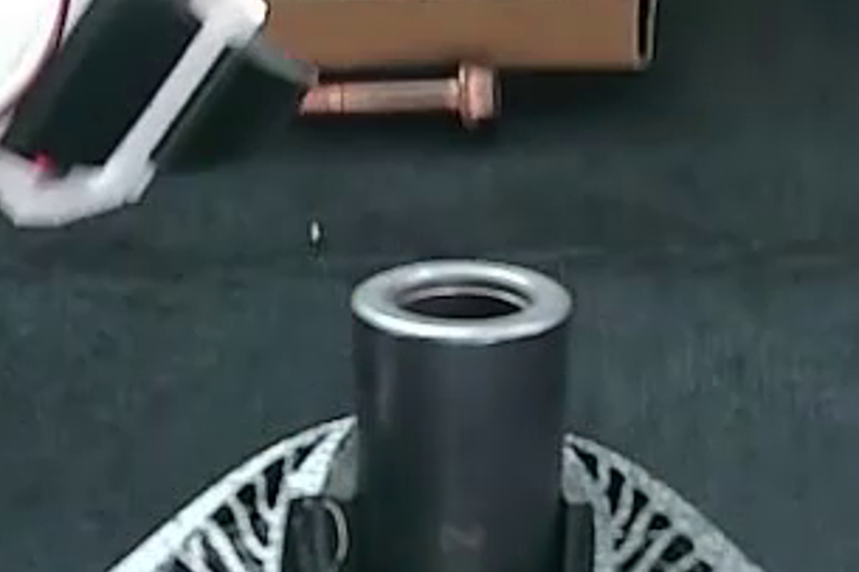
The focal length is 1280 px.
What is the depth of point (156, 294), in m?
0.366
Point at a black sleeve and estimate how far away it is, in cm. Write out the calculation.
Location: (463, 480)
Opposite edges: (358, 479), (561, 483)
Apparent size = √((561 − 358)² + (483 − 479)²) = 203 px
True size ≈ 1.9 cm
Distance from the camera = focal length × true size ÷ apparent size = 1280 × 1.9 ÷ 203 = 12.0 cm
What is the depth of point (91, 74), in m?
0.220
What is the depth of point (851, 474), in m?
0.314
